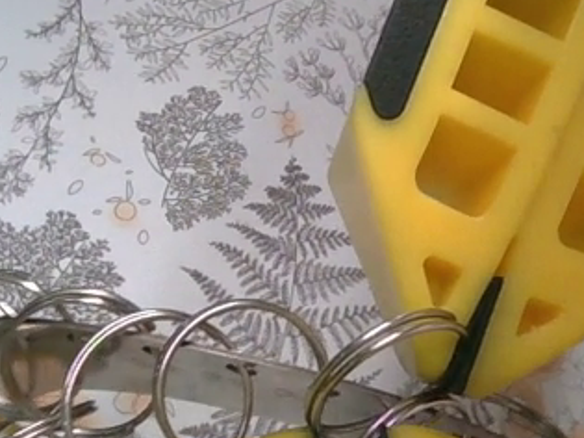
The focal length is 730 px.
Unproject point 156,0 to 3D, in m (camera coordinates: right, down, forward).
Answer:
(-0.068, -0.110, 0.365)

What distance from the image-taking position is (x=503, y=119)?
87mm

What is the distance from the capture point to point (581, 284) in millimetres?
89

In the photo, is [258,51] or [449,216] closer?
[449,216]

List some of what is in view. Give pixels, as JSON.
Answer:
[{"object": "flat silvery strip", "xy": [240, 370]}]

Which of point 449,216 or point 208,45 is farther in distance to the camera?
point 208,45

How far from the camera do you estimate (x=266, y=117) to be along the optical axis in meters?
0.36

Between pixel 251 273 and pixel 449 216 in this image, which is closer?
pixel 449 216

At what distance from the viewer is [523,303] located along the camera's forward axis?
3.56 inches

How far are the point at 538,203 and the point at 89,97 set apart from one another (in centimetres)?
27.6

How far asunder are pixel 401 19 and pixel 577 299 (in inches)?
1.63

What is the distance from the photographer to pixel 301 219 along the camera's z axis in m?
0.35

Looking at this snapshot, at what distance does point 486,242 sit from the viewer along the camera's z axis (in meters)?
0.09

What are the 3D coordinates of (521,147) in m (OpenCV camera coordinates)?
(0.028, -0.009, 0.087)

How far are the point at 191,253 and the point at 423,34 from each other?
0.806 ft

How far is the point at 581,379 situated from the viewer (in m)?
0.39

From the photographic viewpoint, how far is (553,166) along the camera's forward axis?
8.8 cm

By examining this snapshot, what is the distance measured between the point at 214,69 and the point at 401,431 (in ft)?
0.98
